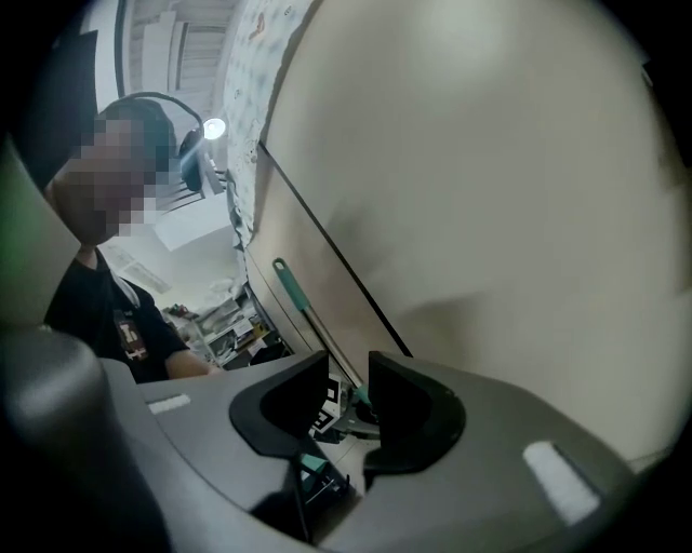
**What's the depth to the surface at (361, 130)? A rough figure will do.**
17cm.

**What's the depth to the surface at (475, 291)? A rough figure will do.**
17cm.

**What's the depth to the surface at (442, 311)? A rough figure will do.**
22cm.

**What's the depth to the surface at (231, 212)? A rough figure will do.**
75cm.

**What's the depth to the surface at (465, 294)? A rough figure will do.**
18cm.

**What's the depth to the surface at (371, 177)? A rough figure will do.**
20cm.

